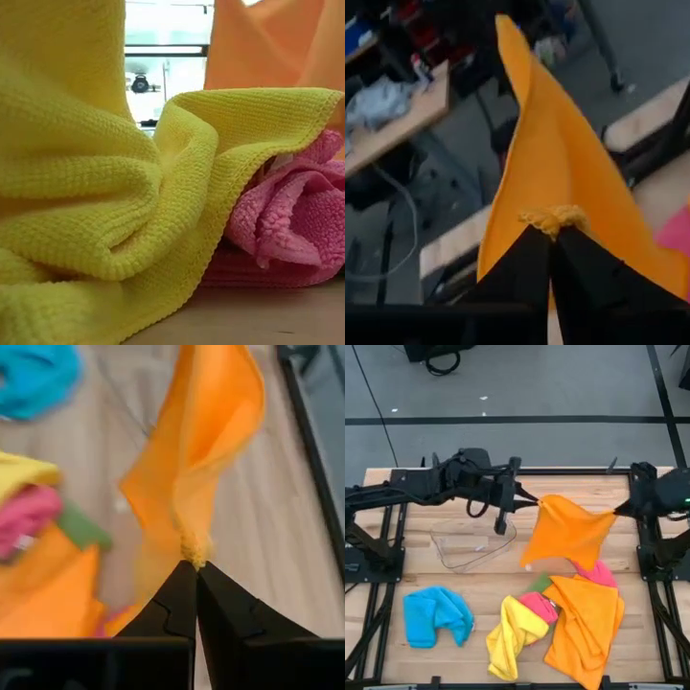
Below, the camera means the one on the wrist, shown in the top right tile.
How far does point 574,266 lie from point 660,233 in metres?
0.449

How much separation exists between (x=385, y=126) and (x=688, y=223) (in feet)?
6.118

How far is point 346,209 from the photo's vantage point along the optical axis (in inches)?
137.11

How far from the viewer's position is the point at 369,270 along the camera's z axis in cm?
251.5

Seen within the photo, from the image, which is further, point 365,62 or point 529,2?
point 365,62

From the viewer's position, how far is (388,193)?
2467 millimetres

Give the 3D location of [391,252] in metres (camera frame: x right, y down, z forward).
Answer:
(-0.896, 0.568, 2.536)

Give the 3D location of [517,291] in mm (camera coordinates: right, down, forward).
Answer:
(0, 21, 63)

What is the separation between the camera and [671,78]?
217.7 centimetres

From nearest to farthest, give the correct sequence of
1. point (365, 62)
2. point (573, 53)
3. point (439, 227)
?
point (439, 227) → point (573, 53) → point (365, 62)

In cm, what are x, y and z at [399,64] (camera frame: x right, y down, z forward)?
(-91.8, -84.1, 278.4)

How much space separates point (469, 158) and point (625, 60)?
1395 millimetres

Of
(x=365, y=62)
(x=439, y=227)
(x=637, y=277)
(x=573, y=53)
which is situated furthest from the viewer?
(x=365, y=62)

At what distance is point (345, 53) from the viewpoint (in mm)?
4244

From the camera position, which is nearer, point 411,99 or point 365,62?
point 411,99

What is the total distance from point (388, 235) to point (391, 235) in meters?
0.049

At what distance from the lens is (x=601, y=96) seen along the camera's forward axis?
2.451m

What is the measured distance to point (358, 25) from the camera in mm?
4222

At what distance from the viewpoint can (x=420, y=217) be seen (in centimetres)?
263.1

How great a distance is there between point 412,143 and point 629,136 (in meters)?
2.027

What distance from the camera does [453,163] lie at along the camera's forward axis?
91.71 inches

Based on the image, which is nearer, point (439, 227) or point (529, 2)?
point (439, 227)

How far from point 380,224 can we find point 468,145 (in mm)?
963
